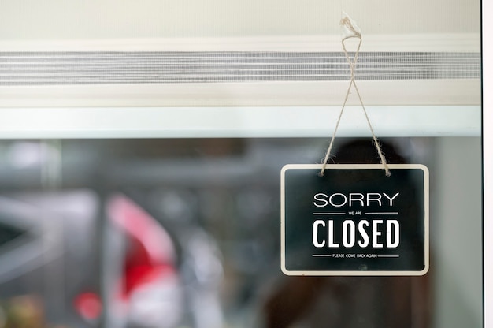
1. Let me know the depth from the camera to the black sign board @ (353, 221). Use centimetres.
Along the camera's viewing axis, the black sign board @ (353, 221) is 119 centimeters out.
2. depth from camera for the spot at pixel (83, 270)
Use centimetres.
The estimated depth of the spot at pixel (83, 270) from the camera is 121 centimeters.
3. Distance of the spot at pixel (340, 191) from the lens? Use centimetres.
The camera sees the spot at pixel (340, 191) at a depth of 120 centimeters.
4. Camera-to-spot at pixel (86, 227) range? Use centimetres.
From where the picture was taken, the spot at pixel (86, 227) is about 121 centimeters away.
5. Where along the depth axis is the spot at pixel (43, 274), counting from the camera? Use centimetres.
The camera depth at the spot at pixel (43, 274) is 121 centimeters.
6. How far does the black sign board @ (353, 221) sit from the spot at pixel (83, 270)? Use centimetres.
The spot at pixel (83, 270) and the black sign board @ (353, 221) are 44 centimeters apart.
